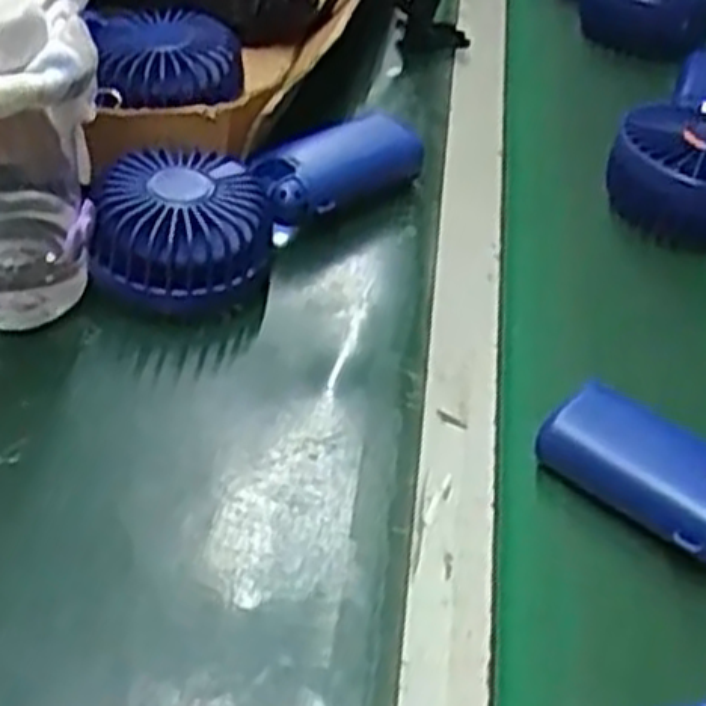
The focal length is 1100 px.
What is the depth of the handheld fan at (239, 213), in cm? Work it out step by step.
Edges: (93, 223), (419, 172)
Physical size ~ 16.4 cm
Apparent size = sqrt((419 - 93)**2 + (223 - 172)**2) = 330 px
Depth = focal length * physical size / apparent size = 1100 * 16.4 / 330 = 54.7 cm
